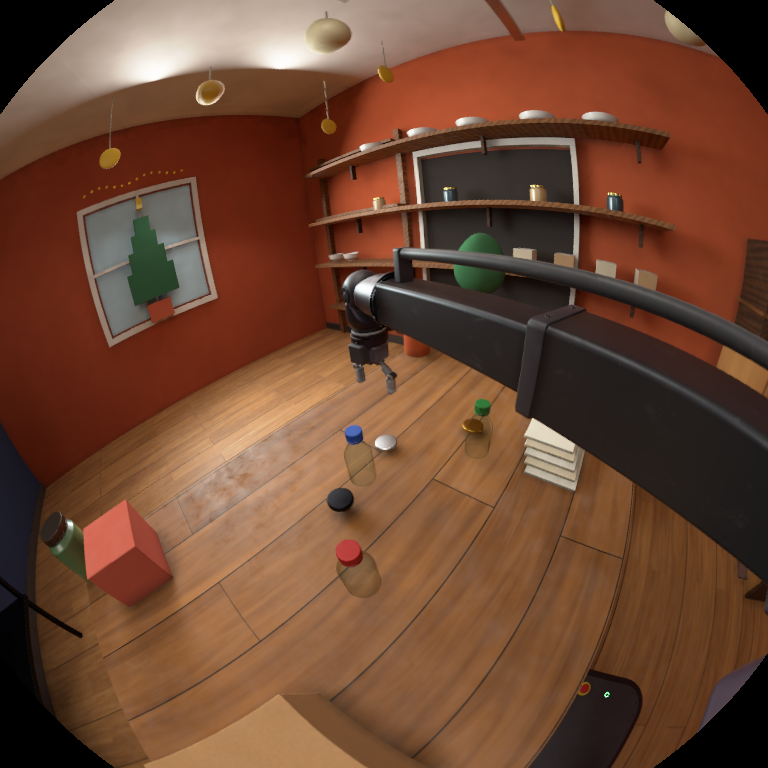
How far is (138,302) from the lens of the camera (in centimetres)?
186.6

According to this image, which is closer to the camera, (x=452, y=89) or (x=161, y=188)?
(x=452, y=89)

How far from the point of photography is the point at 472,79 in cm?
123.4

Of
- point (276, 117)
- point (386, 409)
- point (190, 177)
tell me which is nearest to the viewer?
point (386, 409)

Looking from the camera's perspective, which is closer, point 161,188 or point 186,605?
point 186,605

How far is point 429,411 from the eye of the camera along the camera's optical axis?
744 millimetres

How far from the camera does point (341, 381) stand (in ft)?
8.44

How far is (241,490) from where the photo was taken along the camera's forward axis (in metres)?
0.55

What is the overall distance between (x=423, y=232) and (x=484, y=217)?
1.919ft

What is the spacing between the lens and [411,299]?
0.30m

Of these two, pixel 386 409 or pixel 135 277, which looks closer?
pixel 386 409

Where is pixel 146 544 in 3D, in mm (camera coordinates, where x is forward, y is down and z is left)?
(331, 298, 441)

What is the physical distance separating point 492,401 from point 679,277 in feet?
6.37

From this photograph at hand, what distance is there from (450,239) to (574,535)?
240.4cm

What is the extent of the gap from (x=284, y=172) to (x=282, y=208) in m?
0.50

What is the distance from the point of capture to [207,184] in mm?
2047

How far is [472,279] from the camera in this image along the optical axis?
2.747 ft

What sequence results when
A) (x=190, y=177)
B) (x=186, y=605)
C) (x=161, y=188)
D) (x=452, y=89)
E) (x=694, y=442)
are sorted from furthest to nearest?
(x=190, y=177) → (x=161, y=188) → (x=452, y=89) → (x=186, y=605) → (x=694, y=442)

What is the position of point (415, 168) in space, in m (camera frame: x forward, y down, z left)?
(1.976, -1.897, -0.277)

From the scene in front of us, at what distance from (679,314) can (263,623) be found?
58.4 centimetres

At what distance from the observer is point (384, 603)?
336 millimetres

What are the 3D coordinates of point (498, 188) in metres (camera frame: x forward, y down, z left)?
(1.706, -1.520, -0.890)

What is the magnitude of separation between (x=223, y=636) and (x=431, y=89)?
3.27m
